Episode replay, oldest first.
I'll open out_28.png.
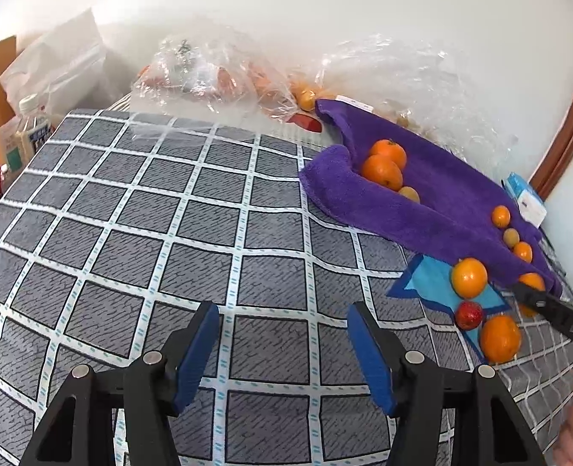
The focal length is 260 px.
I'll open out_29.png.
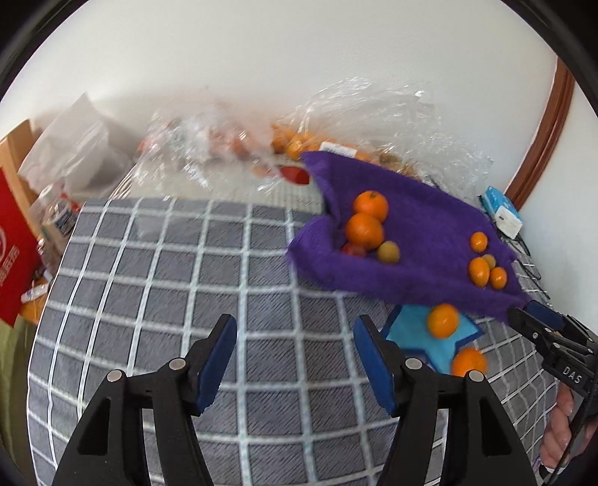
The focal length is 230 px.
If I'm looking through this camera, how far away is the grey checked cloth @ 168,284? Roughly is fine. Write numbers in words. One hundred seventy-two millimetres
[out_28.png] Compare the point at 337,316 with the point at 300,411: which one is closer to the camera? The point at 300,411
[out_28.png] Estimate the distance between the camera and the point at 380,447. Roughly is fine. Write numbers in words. Eighty-eight millimetres
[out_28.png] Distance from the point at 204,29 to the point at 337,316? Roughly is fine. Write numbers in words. Four hundred eighty-six millimetres
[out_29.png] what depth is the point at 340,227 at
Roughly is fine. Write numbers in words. Two hundred twenty-eight millimetres
